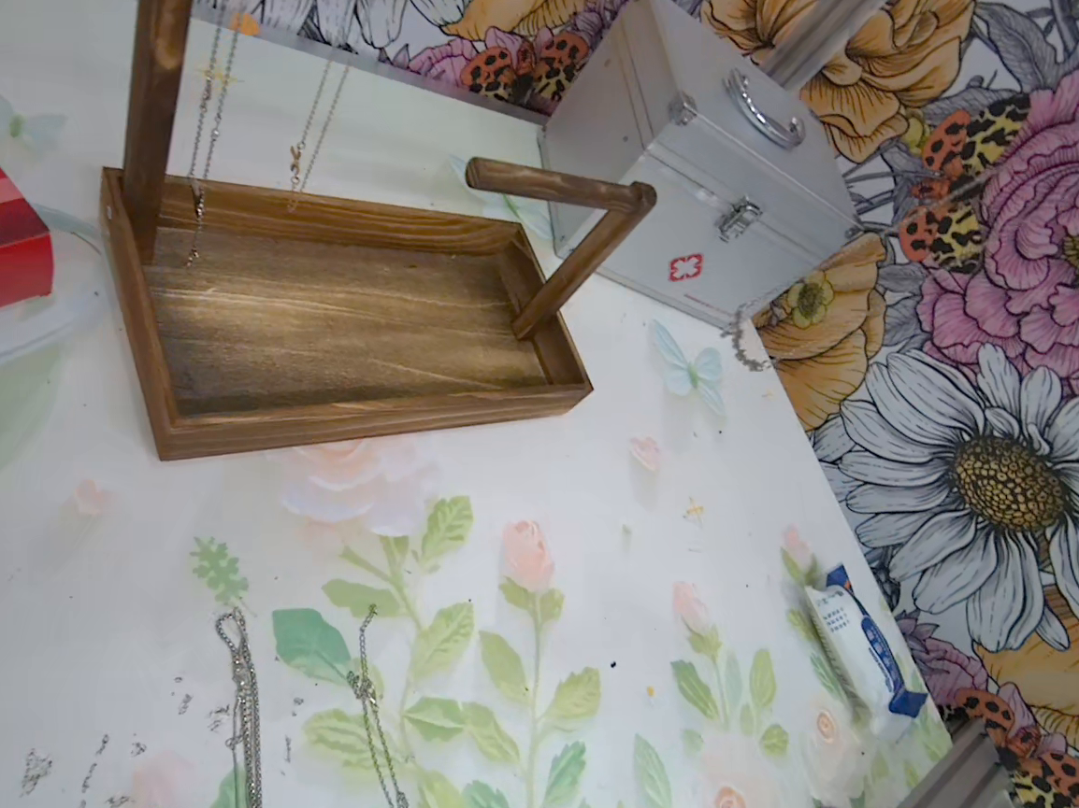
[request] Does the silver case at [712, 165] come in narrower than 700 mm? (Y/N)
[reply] Y
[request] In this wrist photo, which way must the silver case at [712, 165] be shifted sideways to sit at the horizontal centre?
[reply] left
